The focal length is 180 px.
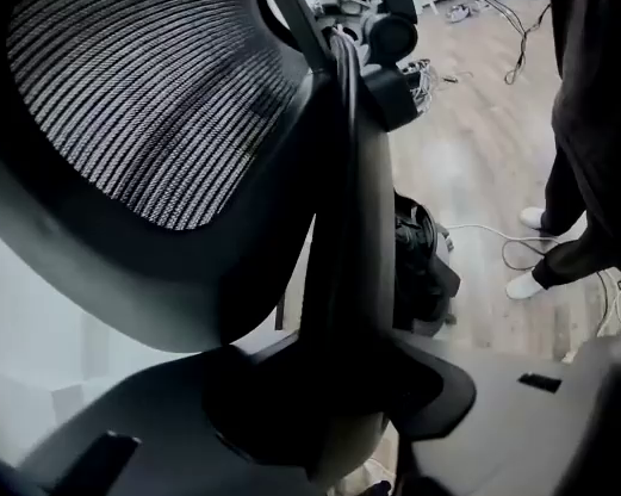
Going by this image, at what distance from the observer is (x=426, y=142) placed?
1.03 meters

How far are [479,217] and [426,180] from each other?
0.43 metres

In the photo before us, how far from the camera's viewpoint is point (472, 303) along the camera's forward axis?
0.67 metres

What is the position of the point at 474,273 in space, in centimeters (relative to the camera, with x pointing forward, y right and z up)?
(68.9, 82.3, -14.4)

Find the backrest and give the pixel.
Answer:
[134,88]

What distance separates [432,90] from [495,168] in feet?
3.42

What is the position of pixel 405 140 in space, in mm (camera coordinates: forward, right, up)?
(1168, 744, 867)

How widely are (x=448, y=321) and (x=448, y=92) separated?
5.773 ft

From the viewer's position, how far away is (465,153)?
2.650 feet

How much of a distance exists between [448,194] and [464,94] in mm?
968

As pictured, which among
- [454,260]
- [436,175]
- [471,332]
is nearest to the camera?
[471,332]

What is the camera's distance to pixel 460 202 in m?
0.81

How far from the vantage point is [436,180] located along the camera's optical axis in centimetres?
93.6

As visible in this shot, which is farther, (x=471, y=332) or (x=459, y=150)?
(x=459, y=150)

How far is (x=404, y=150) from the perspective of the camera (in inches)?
45.72

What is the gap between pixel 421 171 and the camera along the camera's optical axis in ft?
3.37

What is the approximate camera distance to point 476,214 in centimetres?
73.1

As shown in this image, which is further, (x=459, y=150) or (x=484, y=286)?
(x=459, y=150)
